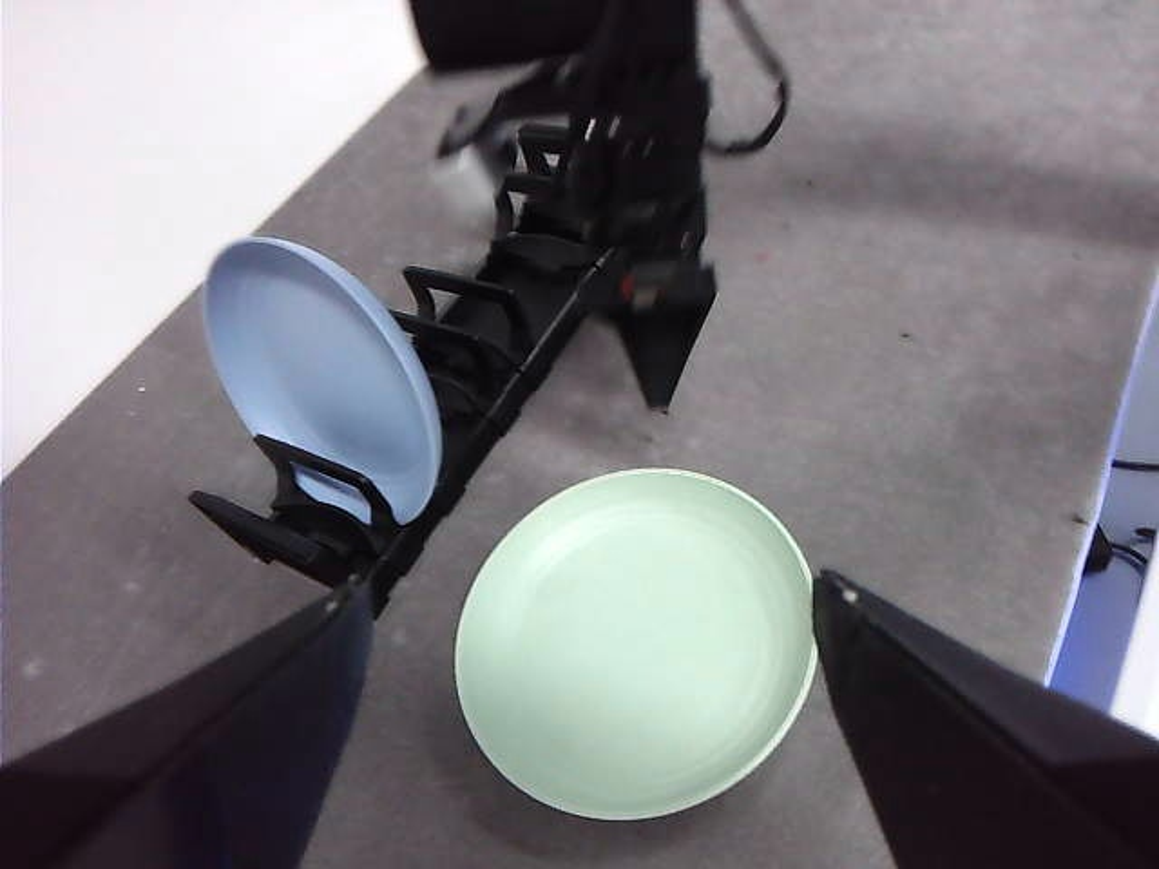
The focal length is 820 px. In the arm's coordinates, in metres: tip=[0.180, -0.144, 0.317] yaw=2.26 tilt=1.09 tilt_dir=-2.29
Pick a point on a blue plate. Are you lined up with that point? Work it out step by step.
Blue plate: pixel (317, 372)
Going straight down, the gripper lands: below the image
Gap right in the image ~ -0.248 m
Gap up in the image ~ 0.316 m
Image right, in the arm's axes = (cos(yaw), sin(yaw)) = (cos(2.26), sin(2.26)) = (-0.636, 0.772)
Image up, in the arm's axes = (-sin(yaw), cos(yaw)) = (-0.772, -0.636)
Move = gap right * image right + gap up * image up = -0.248 * (-0.636, 0.772) + 0.316 * (-0.772, -0.636) = (-0.086, -0.392) m
New position = tip + move = (0.180, -0.144) + (-0.086, -0.392) = (0.094, -0.536) m
Distance to move = sqrt((-0.086)**2 + (-0.392)**2) = 0.401 m
Lined up (within 0.02 m)? 0.401 >= 0.02, so no
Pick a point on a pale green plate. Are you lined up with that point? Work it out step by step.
Pale green plate: pixel (634, 638)
Going straight down, the gripper lands: below the image
Gap right in the image ~ -0.069 m
Gap up in the image ~ 0.150 m
Image right, in the arm's axes = (cos(yaw), sin(yaw)) = (cos(2.26), sin(2.26)) = (-0.636, 0.772)
Image up, in the arm's axes = (-sin(yaw), cos(yaw)) = (-0.772, -0.636)
Move = gap right * image right + gap up * image up = -0.069 * (-0.636, 0.772) + 0.150 * (-0.772, -0.636) = (-0.072, -0.149) m
New position = tip + move = (0.180, -0.144) + (-0.072, -0.149) = (0.108, -0.293) m
Distance to move = sqrt((-0.072)**2 + (-0.149)**2) = 0.165 m
Lined up (within 0.02 m)? 0.165 >= 0.02, so no
